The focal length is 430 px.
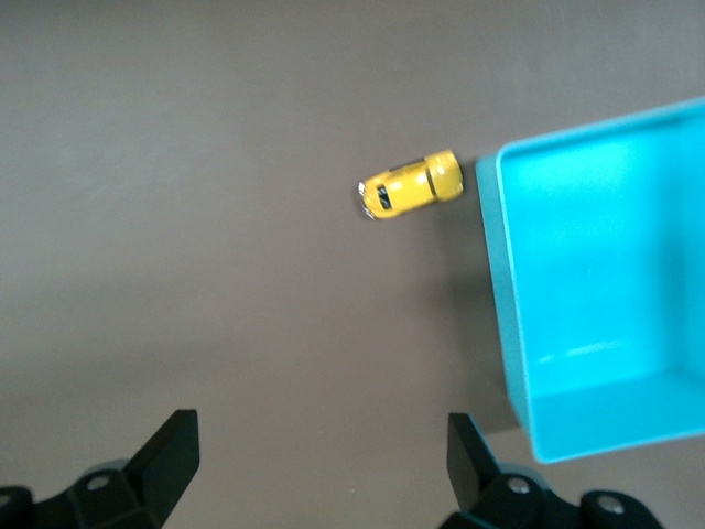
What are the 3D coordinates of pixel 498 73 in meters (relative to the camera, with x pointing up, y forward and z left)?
(0.197, 0.432, -0.146)

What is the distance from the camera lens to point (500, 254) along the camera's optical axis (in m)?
0.421

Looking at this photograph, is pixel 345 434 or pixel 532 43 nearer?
pixel 532 43

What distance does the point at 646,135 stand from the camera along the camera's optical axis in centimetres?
44.9

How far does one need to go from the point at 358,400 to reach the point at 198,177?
1.046ft

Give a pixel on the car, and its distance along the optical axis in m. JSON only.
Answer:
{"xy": [409, 185], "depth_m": 0.432}

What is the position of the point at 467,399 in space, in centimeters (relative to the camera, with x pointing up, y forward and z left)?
(-16.5, 52.7, -13.9)

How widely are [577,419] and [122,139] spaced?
585 mm

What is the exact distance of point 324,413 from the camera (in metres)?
0.528

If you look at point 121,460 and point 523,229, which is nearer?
point 523,229

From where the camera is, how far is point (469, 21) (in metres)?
0.420

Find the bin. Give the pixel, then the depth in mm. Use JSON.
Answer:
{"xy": [507, 285], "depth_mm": 421}

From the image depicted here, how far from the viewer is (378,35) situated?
0.422m

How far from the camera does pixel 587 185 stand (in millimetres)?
462

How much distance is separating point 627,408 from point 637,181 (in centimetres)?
25.5

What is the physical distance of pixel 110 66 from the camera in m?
0.425

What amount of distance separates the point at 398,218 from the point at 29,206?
402 millimetres

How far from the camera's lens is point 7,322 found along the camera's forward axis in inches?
19.35
